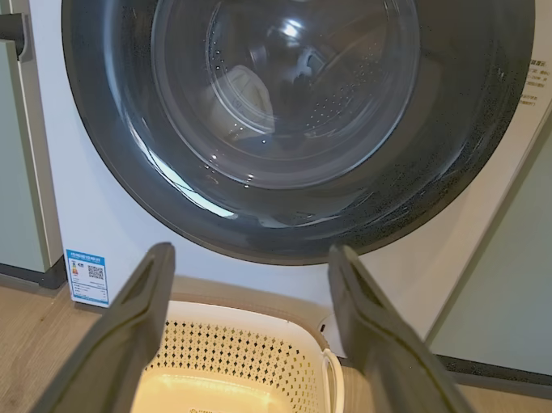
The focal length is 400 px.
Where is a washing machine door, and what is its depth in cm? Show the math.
Position in the image: (461, 78)
Opposite edges: (71, 90), (522, 90)
Apparent size = 522 - 71 = 451 px
Actual size: about 48.5 cm
Depth = focal length * actual size / apparent size = 400 * 48.5 / 451 = 43.0 cm
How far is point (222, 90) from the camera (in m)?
0.509
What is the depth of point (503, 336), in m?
0.613
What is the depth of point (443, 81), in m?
0.409
